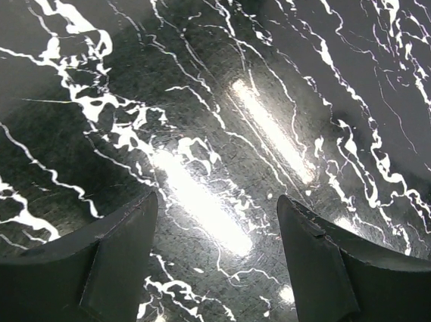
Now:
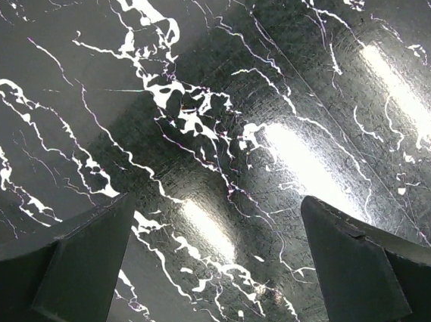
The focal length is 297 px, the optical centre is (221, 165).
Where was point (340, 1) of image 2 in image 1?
[254, 35]
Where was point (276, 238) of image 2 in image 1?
[213, 247]
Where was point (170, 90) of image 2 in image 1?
[101, 103]
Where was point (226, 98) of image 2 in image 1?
[161, 113]
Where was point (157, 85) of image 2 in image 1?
[87, 96]
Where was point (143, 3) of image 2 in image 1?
[70, 10]
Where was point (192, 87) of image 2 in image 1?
[126, 101]
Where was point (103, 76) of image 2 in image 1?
[18, 84]
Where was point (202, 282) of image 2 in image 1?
[142, 307]
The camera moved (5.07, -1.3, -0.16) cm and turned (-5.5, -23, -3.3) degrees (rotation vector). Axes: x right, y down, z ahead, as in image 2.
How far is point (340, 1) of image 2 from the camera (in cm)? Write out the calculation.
In image 1: (254, 35)
Lens distortion: small
Without the rotation = (254, 35) rotated by (5.5, 23, 3.3) degrees = (404, -18)
Disparity in x = 404 - 340 = 64 px
Pixels from centre = 404 - 221 = 183 px
Depth = (focal length * move right - pixels from centre * move ahead) / disparity = (297 * 5.07 - 183 * (-0.16)) / 64 = (1505.79 - (-29.28)) / 64 = 1535.07 / 64 = 24.0 cm
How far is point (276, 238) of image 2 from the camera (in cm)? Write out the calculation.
In image 1: (213, 247)
Lens distortion: small
Without the rotation = (213, 247) rotated by (5.5, 23, 3.3) degrees = (332, 224)
Disparity in x = 332 - 276 = 56 px
Pixels from centre = 332 - 221 = 111 px
Depth = (focal length * move right - pixels from centre * move ahead) / disparity = (297 * 5.07 - 111 * (-0.16)) / 56 = (1505.79 - (-17.76)) / 56 = 1523.55 / 56 = 27.2 cm
